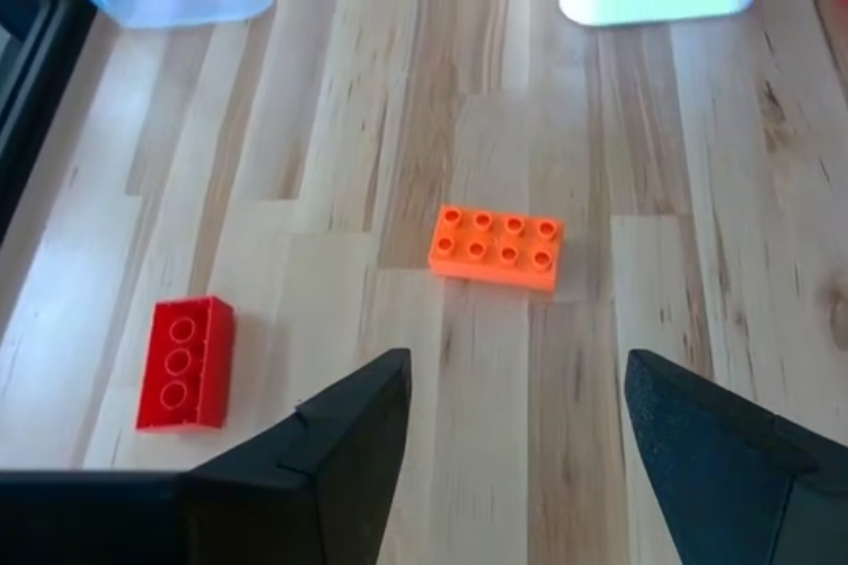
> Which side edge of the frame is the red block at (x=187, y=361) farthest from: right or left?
right
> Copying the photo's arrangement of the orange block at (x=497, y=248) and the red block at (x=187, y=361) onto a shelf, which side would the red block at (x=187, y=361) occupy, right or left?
left
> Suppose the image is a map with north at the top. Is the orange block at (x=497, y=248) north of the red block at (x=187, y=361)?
yes
